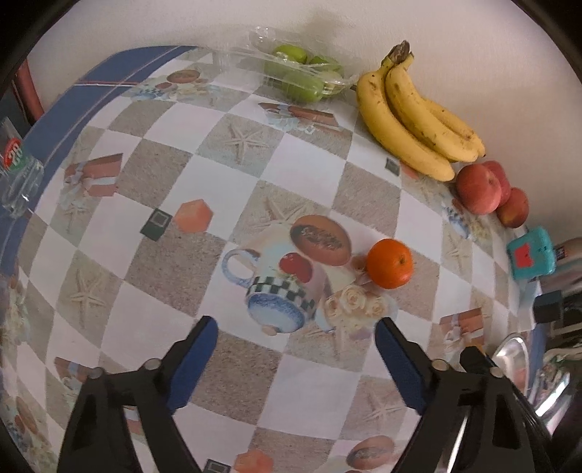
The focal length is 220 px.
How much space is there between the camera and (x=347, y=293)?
0.565 ft

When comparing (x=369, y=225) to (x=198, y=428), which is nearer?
(x=198, y=428)

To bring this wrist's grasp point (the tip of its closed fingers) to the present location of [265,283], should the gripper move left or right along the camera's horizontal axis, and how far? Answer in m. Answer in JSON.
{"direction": "left", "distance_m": 0.021}

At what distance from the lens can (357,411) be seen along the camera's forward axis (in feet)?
0.48

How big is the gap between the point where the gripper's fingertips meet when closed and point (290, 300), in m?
0.03

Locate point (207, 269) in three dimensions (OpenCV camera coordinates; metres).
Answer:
(-0.063, 0.009, 0.154)

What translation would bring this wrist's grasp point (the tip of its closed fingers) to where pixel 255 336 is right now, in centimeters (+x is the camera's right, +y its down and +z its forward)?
(-2.8, 2.2, 1.8)

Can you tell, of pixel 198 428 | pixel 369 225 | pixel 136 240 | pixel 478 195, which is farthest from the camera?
pixel 478 195

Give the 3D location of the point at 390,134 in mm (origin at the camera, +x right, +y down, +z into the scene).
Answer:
(109, -139, 211)

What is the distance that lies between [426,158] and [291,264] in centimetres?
20.5

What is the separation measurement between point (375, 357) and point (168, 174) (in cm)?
23.5

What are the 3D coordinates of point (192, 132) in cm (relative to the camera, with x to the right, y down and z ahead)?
(-9.9, -12.1, 17.8)

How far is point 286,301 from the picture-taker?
0.16 meters

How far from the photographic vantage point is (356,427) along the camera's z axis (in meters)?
0.14

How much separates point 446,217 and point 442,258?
60 millimetres

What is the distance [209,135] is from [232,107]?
0.05m

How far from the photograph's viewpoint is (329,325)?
16.2cm

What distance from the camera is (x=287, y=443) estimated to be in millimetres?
127

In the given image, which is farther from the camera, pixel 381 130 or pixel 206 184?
pixel 381 130

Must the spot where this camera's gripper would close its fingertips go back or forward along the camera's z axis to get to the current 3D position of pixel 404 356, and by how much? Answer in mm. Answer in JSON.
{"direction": "back", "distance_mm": 57}

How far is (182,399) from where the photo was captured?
0.203ft

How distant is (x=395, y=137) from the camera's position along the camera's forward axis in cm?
21.1

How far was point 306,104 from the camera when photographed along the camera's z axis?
23.0 centimetres

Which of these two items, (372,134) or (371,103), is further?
(372,134)

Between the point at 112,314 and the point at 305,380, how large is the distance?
15.5cm

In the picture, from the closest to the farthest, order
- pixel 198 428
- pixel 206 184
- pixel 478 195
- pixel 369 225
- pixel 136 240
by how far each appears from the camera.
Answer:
pixel 198 428 < pixel 136 240 < pixel 206 184 < pixel 369 225 < pixel 478 195

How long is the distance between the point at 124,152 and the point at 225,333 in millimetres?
200
